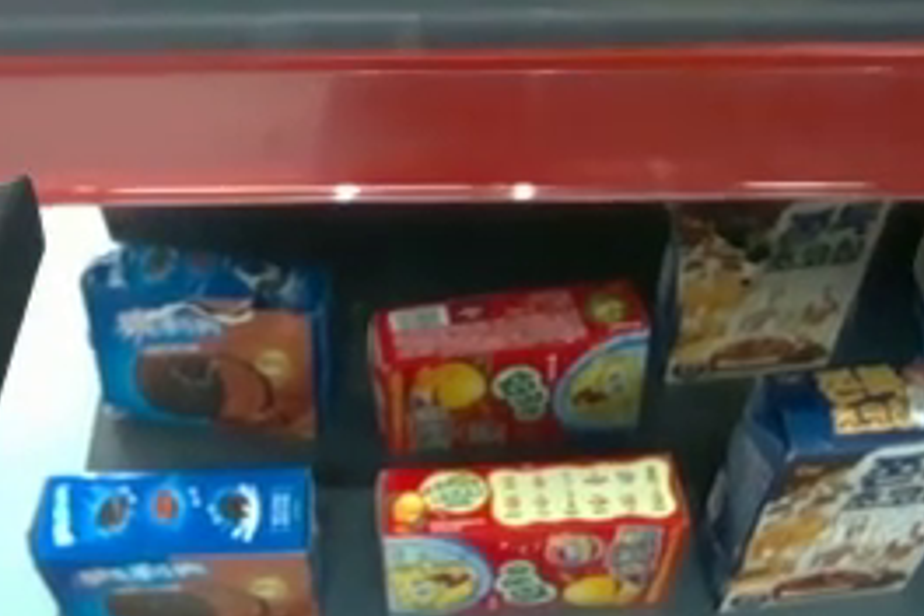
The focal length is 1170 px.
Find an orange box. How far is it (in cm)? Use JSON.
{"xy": [509, 537], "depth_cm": 56.6}
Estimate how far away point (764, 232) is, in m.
0.604
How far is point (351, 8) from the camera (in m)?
0.301
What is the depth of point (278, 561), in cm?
55.8
